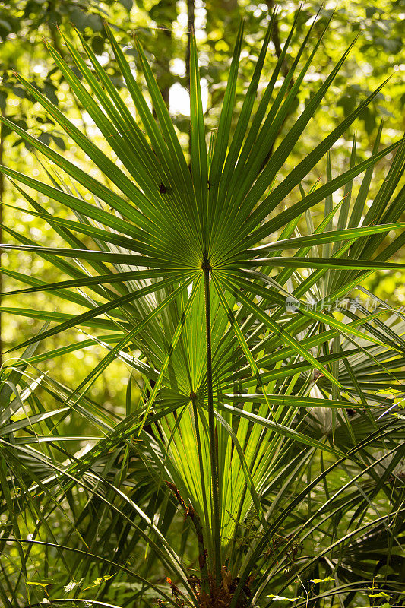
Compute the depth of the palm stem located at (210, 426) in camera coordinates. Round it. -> 1.5 metres.
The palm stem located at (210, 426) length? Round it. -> 0.7 metres.
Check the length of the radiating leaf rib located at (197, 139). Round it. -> 0.4 metres.
